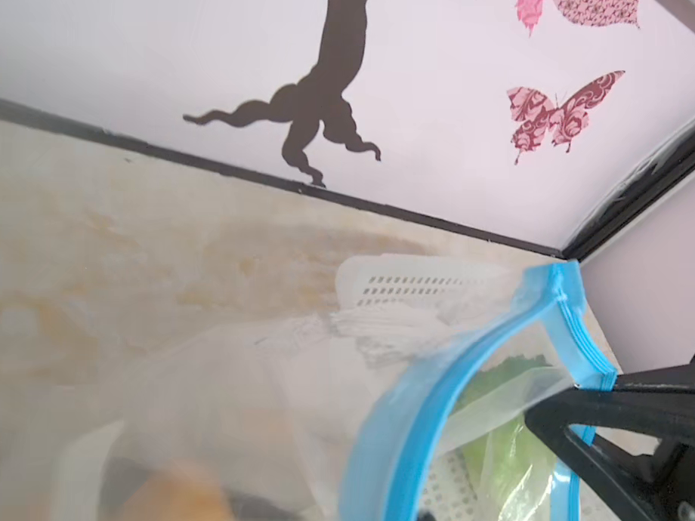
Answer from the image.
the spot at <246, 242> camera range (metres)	0.55
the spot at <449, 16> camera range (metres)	0.56
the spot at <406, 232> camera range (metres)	0.71
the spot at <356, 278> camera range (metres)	0.46
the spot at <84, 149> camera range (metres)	0.52
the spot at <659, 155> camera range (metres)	0.82
